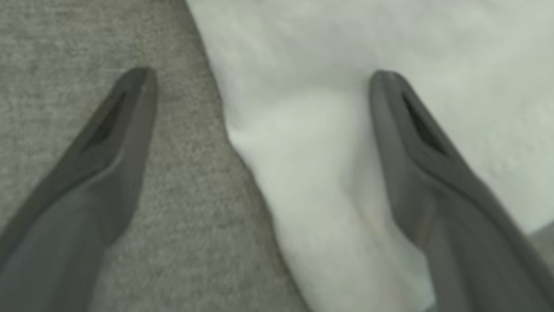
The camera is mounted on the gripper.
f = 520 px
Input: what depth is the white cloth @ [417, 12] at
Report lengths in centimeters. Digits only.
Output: 9.9
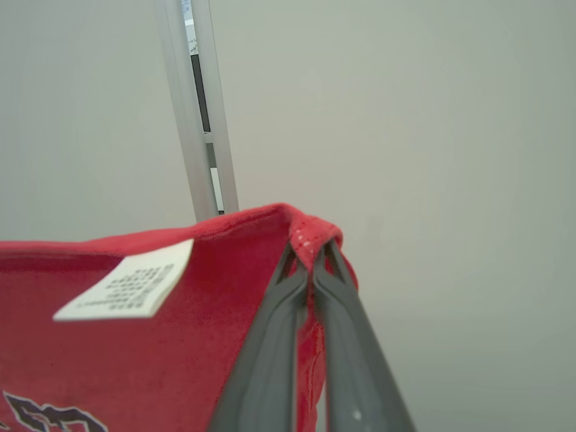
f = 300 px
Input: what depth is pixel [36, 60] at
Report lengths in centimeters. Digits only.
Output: 52.0
